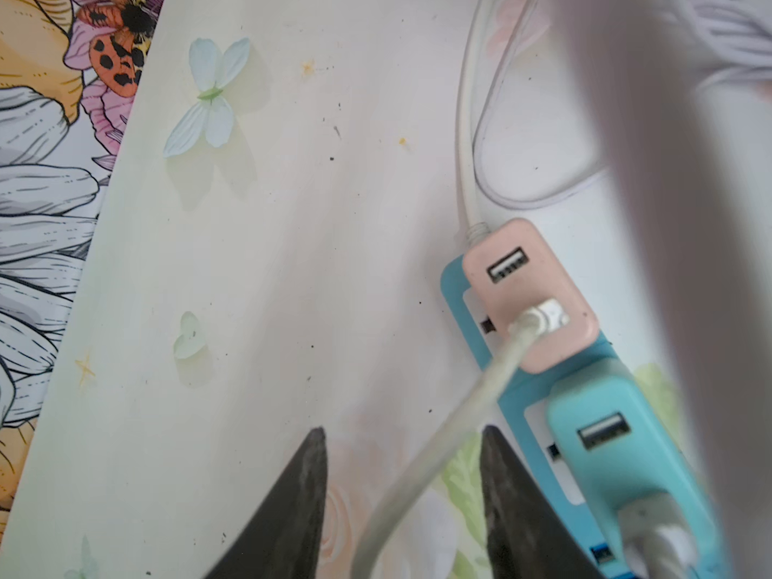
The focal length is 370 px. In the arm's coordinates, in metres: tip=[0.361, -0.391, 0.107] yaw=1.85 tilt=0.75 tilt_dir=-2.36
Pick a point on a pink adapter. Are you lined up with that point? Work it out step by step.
Pink adapter: pixel (530, 295)
Spot straight below the gripper: (488, 384)
Gap right in the picture ≈ 0.031 m
Gap up in the picture ≈ 0.038 m
Picture right, in the arm's axes = (cos(yaw), sin(yaw)) = (cos(1.85), sin(1.85)) = (-0.276, 0.961)
Picture up, in the arm's axes = (-sin(yaw), cos(yaw)) = (-0.961, -0.276)
Move = gap right × picture right + gap up × picture up = 0.031 × (-0.276, 0.961) + 0.038 × (-0.961, -0.276) = (-0.045, 0.019) m
Target = tip + move = (0.361, -0.391) + (-0.045, 0.019) = (0.316, -0.372) m
Distance to move = √((-0.045)² + 0.019²) = 0.049 m
Lined up (within 0.02 m)? 0.049 ≥ 0.02, so no
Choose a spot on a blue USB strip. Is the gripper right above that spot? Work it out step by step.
Blue USB strip: pixel (522, 409)
Spot straight below the gripper: (488, 384)
Gap right in the picture ≈ 0.020 m
Gap up in the picture ≈ -0.003 m
Picture right, in the arm's axes = (cos(yaw), sin(yaw)) = (cos(1.85), sin(1.85)) = (-0.276, 0.961)
Picture up, in the arm's axes = (-sin(yaw), cos(yaw)) = (-0.961, -0.276)
Move = gap right × picture right + gap up × picture up = 0.020 × (-0.276, 0.961) + (-0.003) × (-0.961, -0.276) = (-0.003, 0.020) m
Target = tip + move = (0.361, -0.391) + (-0.003, 0.020) = (0.358, -0.371) m
Distance to move = √((-0.003)² + 0.020²) = 0.02022 m
Lined up (within 0.02 m)? 0.02022 ≥ 0.02, so no
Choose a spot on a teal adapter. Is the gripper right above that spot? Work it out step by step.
Teal adapter: pixel (601, 448)
Spot straight below the gripper: (488, 384)
Gap right in the picture ≈ 0.046 m
Gap up in the picture ≈ 0.000 m
Picture right, in the arm's axes = (cos(yaw), sin(yaw)) = (cos(1.85), sin(1.85)) = (-0.276, 0.961)
Picture up, in the arm's axes = (-sin(yaw), cos(yaw)) = (-0.961, -0.276)
Move = gap right × picture right + gap up × picture up = 0.046 × (-0.276, 0.961) + 0.000 × (-0.961, -0.276) = (-0.013, 0.044) m
Target = tip + move = (0.361, -0.391) + (-0.013, 0.044) = (0.348, -0.347) m
Distance to move = √((-0.013)² + 0.044²) = 0.046 m
Lined up (within 0.02 m)? 0.046 ≥ 0.02, so no
